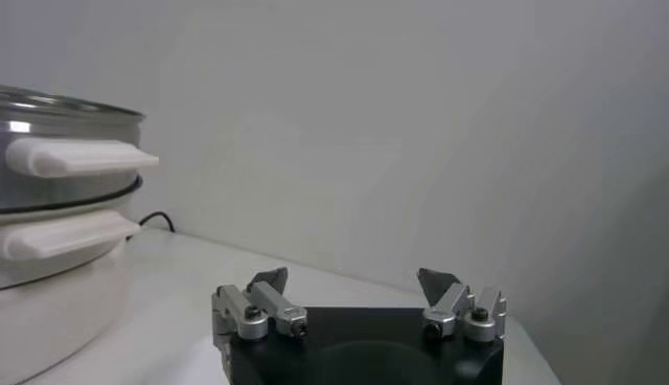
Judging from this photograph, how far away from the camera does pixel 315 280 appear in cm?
58.0

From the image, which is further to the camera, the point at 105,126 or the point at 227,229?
the point at 227,229

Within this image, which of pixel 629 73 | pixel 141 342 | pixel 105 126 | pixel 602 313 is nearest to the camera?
pixel 105 126

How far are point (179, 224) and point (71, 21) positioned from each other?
437 millimetres

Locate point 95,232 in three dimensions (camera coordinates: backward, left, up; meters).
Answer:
(-0.266, 0.188, -0.026)

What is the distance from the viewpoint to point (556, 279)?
0.57 meters

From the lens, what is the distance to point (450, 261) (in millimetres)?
595

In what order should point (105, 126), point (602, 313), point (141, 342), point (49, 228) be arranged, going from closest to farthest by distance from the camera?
point (49, 228) < point (105, 126) < point (141, 342) < point (602, 313)

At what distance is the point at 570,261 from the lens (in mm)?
561

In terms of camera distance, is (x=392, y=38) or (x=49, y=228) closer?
(x=49, y=228)

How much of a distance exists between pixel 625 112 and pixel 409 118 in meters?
0.32

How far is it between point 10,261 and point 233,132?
0.43 meters

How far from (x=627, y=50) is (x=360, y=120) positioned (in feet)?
1.33

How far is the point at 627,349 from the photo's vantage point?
1.869 ft

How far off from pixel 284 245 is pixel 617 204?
0.55m

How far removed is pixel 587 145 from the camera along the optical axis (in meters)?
0.53

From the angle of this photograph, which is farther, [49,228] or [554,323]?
[554,323]

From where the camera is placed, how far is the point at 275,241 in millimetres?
648

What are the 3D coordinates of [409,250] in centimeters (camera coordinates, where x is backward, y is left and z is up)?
(-60.5, -12.6, -9.0)

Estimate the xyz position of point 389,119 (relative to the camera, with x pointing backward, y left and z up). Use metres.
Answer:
(-0.575, -0.087, 0.132)

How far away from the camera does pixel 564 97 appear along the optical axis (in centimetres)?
52.2

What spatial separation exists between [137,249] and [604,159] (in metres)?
0.76

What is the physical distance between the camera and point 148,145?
67.1 centimetres
